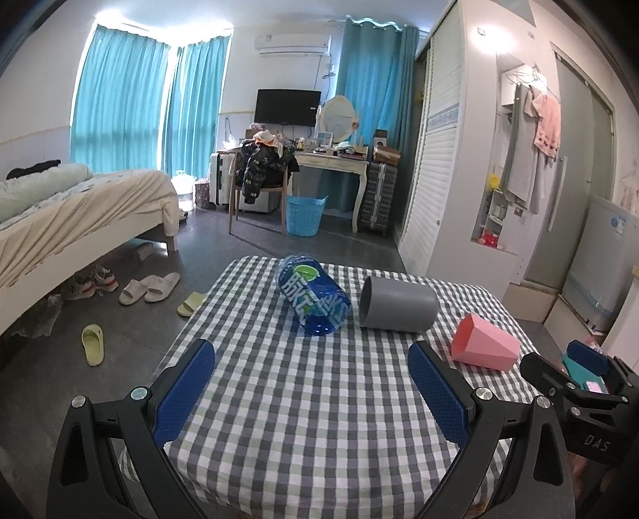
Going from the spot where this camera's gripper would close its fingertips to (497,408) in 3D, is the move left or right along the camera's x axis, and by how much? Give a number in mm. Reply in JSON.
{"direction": "right", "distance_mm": 60}

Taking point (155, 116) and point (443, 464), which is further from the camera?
point (155, 116)

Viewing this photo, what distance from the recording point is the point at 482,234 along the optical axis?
3.704ft

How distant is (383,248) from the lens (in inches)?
82.98

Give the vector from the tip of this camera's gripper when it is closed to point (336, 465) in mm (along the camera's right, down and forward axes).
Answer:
(22, 127, 29)

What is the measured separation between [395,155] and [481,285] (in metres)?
1.448

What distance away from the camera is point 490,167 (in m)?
0.931

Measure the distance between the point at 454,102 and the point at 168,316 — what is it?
6.186 feet

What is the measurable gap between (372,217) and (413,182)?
0.556 meters

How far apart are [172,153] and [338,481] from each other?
3.901m

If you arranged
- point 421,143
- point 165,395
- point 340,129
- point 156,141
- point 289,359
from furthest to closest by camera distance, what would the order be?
1. point 156,141
2. point 340,129
3. point 421,143
4. point 289,359
5. point 165,395

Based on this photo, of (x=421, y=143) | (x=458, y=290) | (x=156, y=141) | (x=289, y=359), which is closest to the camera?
(x=289, y=359)

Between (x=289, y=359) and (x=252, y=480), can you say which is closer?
(x=252, y=480)

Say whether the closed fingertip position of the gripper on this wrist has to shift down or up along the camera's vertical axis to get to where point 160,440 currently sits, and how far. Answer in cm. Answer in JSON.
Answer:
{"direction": "down", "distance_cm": 1.7}

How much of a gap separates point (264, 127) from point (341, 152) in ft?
3.434

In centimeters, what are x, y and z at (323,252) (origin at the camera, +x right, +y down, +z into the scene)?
(10.2, -16.6, 187.9)

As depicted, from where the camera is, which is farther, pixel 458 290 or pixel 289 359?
pixel 458 290

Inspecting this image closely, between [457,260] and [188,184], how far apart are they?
273.9 cm

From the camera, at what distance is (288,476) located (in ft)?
0.482

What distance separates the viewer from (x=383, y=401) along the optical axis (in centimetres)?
22.7

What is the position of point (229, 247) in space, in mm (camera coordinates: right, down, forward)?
(-599, -192, 1738)

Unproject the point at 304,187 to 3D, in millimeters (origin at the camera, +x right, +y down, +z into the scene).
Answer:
(-67, -974, 2670)

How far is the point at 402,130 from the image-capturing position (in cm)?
215.6

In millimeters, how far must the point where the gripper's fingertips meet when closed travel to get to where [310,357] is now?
157

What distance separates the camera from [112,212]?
0.942 m

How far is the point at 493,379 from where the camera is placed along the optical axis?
24.7 cm

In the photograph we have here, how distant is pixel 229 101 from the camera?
2388 mm
